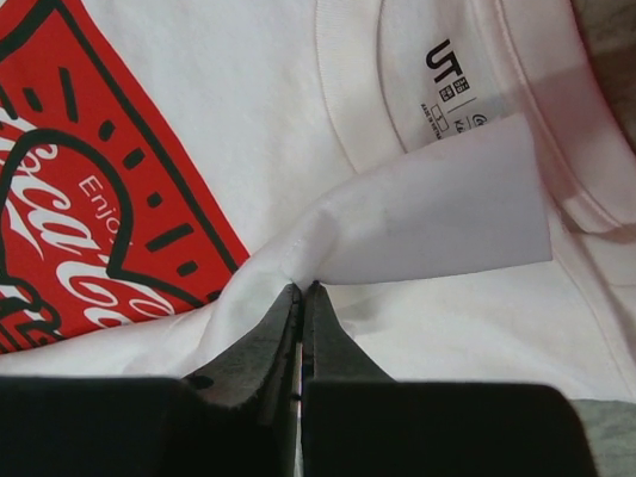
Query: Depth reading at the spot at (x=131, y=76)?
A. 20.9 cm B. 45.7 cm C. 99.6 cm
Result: A
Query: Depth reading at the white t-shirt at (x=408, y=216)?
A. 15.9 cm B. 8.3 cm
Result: A
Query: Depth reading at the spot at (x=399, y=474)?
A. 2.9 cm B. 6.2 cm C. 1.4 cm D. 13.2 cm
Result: A
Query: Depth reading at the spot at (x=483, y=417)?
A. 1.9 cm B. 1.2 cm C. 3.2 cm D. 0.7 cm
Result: C
